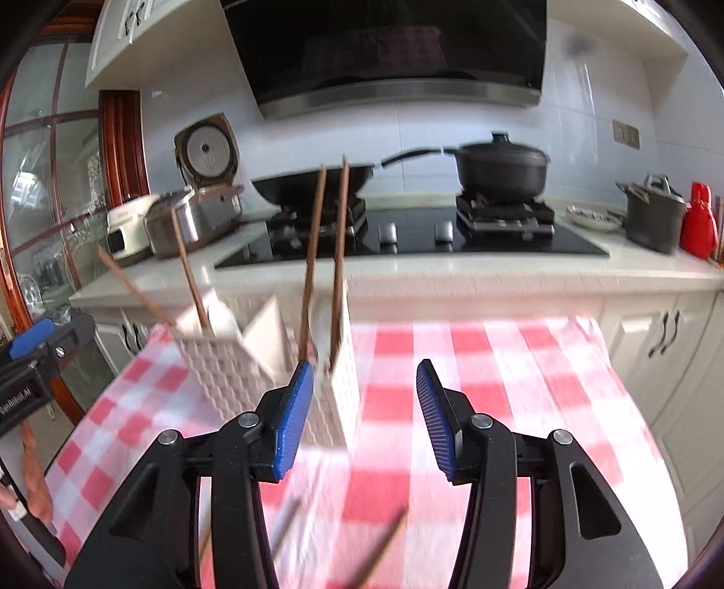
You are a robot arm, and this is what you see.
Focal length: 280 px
Roughly how far is the spot at pixel (281, 186) from the spot at pixel (301, 345) in the actual scene (millimeters)? No need to be exact. Leave out the unit. -> 452
Estimate the distance between the camera and the spot at pixel (251, 266). I need it in millimeters. No need to be exact. Leave out the unit. -> 505
What's the straight distance from the spot at pixel (251, 266) over to the spot at pixel (415, 367) (millimeters)? No need to be exact. Leave out the unit. -> 354
What's the camera depth reading for the spot at pixel (470, 388) (millimeters)? No need to be exact. Leave out the unit. -> 311
